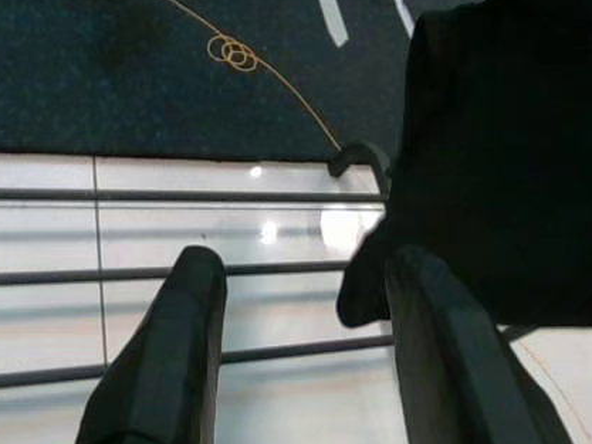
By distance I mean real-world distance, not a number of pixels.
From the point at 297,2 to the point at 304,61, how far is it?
0.544ft

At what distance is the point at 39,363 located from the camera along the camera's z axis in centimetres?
67.6

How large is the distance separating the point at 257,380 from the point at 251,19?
68.6 centimetres

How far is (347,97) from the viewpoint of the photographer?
1.10 meters

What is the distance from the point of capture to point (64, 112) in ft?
2.74

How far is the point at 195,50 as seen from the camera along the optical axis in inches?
39.34

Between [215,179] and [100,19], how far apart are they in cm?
34.8

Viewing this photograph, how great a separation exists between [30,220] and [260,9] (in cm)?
62.5

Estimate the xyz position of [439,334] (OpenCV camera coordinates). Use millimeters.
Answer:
(19, 15, 79)

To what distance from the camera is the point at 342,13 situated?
1212mm

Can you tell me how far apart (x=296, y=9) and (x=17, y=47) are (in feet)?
1.82

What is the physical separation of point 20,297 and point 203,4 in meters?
0.64

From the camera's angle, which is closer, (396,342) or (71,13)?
(396,342)

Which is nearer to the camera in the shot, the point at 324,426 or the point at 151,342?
the point at 151,342

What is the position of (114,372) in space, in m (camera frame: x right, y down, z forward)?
(-0.025, 0.020, 0.078)

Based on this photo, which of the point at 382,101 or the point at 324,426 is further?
the point at 382,101

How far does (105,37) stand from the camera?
932 millimetres

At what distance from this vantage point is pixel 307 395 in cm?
79.9

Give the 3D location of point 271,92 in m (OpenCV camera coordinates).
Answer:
(-0.043, -0.233, 1.024)

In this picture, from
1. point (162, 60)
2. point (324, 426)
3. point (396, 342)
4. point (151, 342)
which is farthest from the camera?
point (162, 60)

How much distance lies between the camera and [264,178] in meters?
0.95

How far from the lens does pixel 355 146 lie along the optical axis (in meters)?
0.94

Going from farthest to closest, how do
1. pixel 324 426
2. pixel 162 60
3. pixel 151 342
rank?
pixel 162 60 → pixel 324 426 → pixel 151 342
